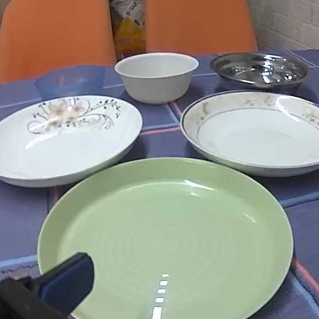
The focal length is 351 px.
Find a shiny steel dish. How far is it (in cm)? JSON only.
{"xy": [260, 72], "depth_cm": 50.9}
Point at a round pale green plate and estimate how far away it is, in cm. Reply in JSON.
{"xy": [165, 248], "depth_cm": 25.1}
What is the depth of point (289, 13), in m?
1.124
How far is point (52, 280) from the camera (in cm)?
10.4
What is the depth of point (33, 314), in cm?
7.1
